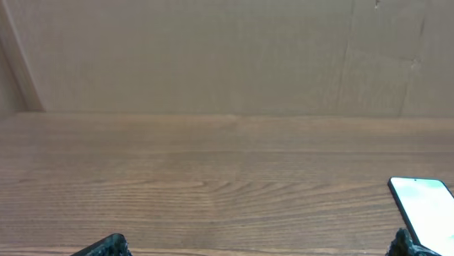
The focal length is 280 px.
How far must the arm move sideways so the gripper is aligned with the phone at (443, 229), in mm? Right by 210 mm.
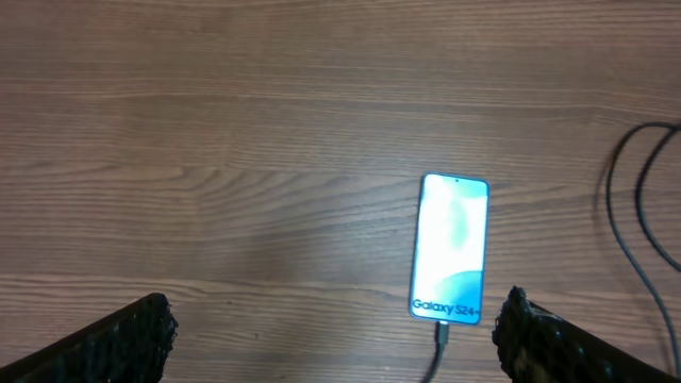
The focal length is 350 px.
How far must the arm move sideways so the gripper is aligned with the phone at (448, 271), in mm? Right by 116 mm.
